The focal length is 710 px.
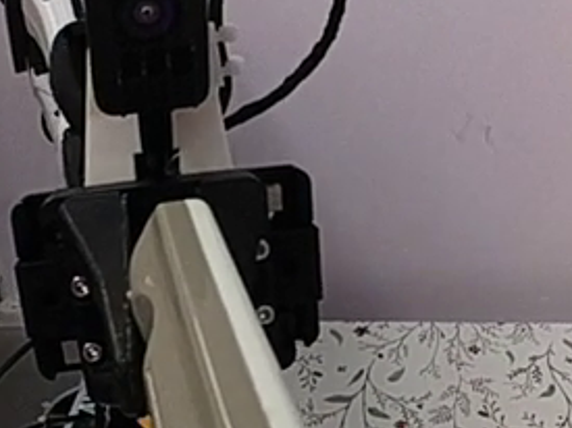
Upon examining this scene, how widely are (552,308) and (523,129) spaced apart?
23.5 cm

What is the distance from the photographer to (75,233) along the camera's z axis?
0.638ft

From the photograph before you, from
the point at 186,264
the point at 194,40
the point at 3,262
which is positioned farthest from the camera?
the point at 3,262

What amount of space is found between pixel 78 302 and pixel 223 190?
0.183ft

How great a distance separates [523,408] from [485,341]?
0.113 m

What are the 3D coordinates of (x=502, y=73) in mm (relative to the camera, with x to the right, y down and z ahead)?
(220, -149, 704)

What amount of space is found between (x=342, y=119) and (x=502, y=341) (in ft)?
0.956

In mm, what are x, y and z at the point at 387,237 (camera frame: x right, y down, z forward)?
(114, 26, 790)

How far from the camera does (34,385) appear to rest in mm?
688

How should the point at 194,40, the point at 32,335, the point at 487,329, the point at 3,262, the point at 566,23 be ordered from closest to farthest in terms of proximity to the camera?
1. the point at 194,40
2. the point at 32,335
3. the point at 566,23
4. the point at 487,329
5. the point at 3,262

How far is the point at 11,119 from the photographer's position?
2.439 ft

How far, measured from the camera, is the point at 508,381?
26.09 inches

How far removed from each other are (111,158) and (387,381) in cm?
50.3

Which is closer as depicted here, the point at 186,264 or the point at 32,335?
the point at 186,264

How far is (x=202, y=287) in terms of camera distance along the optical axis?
0.443 ft

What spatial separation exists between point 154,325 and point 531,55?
646 millimetres

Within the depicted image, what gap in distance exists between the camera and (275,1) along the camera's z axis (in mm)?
684

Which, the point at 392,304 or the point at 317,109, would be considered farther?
the point at 392,304

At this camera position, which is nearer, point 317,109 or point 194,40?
point 194,40

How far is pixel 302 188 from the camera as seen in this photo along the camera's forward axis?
0.783 feet

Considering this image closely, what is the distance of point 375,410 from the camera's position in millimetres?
637

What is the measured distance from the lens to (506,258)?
793mm

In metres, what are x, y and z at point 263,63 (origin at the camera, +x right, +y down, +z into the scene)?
(-0.024, -0.153, 0.713)
